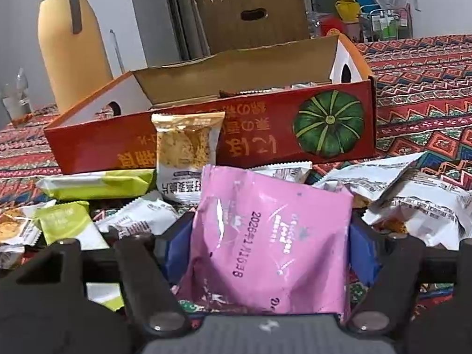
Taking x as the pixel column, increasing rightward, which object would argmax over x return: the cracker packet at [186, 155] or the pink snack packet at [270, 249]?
The pink snack packet
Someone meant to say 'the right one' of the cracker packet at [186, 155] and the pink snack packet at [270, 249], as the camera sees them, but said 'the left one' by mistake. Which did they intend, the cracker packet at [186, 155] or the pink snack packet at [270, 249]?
The pink snack packet
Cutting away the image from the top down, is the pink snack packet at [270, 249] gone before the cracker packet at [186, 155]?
No
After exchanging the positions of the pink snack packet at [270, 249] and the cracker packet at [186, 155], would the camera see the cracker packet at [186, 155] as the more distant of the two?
No
